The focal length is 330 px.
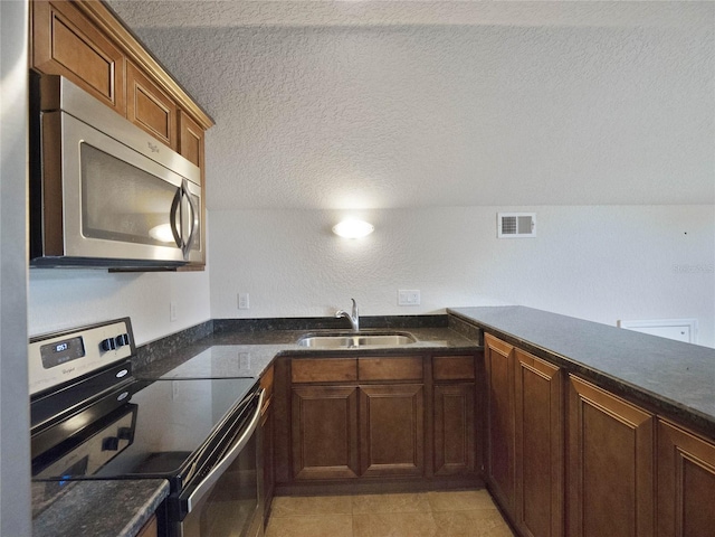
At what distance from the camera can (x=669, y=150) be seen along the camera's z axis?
210 cm

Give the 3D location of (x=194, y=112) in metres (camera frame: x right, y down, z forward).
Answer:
(-0.75, -0.72, 1.54)

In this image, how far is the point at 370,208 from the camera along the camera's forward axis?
2.52m

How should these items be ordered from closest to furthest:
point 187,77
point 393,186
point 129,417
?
point 129,417
point 187,77
point 393,186

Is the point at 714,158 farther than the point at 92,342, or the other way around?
the point at 714,158

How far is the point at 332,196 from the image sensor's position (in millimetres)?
2340

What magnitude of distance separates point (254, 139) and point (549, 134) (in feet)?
5.54

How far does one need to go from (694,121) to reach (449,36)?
1628mm

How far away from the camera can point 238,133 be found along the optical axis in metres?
1.82

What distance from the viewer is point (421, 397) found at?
77.5 inches

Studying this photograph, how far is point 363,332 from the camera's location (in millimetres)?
2445

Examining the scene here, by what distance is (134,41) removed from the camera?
3.54 ft

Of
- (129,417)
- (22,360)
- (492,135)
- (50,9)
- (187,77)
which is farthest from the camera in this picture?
(492,135)

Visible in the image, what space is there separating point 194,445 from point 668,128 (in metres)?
2.80

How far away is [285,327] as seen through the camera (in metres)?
2.53

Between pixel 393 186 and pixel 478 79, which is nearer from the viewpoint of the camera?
pixel 478 79

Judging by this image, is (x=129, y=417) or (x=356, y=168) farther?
(x=356, y=168)

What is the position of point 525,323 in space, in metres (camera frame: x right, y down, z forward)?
(0.92, 0.30, 1.81)

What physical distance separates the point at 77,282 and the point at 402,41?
165cm

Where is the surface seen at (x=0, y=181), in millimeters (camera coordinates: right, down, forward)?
(-422, -102, 393)

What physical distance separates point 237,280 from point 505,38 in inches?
86.0

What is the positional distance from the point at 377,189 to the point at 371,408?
1407 mm

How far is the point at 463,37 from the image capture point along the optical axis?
1.44m
